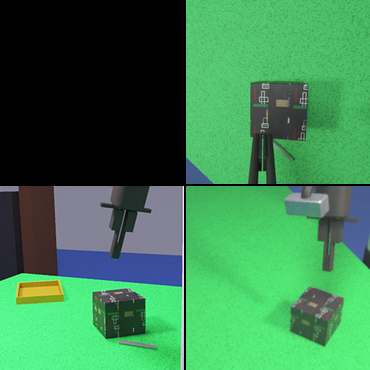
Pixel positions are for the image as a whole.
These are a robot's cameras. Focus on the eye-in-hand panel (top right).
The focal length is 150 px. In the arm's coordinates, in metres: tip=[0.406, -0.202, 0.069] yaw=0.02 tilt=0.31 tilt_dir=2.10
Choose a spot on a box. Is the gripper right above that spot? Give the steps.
Box: pixel (279, 109)
Going straight down, the gripper lands at: (271, 115)
Gap right in the image ~ 0.010 m
Gap up in the image ~ 0.009 m
Image right, in the arm's axes = (cos(yaw), sin(yaw)) = (cos(0.02), sin(0.02)) = (1.000, 0.020)
Image up, in the arm's axes = (-sin(yaw), cos(yaw)) = (-0.020, 1.000)
Move = gap right * image right + gap up * image up = 0.010 * (1.000, 0.020) + 0.009 * (-0.020, 1.000) = (0.010, 0.009) m
New position = tip + move = (0.406, -0.202) + (0.010, 0.009) = (0.416, -0.193) m
Distance to move = sqrt(0.010**2 + 0.009**2) = 0.013 m
Lined up (within 0.02 m)? 0.013 < 0.02, so yes
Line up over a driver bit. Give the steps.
Driver bit: pixel (282, 151)
Going straight down, the gripper lands at: (271, 115)
Gap right in the image ~ 0.015 m
Gap up in the image ~ -0.080 m
Image right, in the arm's axes = (cos(yaw), sin(yaw)) = (cos(0.02), sin(0.02)) = (1.000, 0.020)
Image up, in the arm's axes = (-sin(yaw), cos(yaw)) = (-0.020, 1.000)
Move = gap right * image right + gap up * image up = 0.015 * (1.000, 0.020) + (-0.080) * (-0.020, 1.000) = (0.017, -0.080) m
New position = tip + move = (0.406, -0.202) + (0.017, -0.080) = (0.423, -0.282) m
Distance to move = sqrt(0.017**2 + (-0.080)**2) = 0.082 m
Lined up before moving (within 0.02 m)? 0.082 >= 0.02, so no
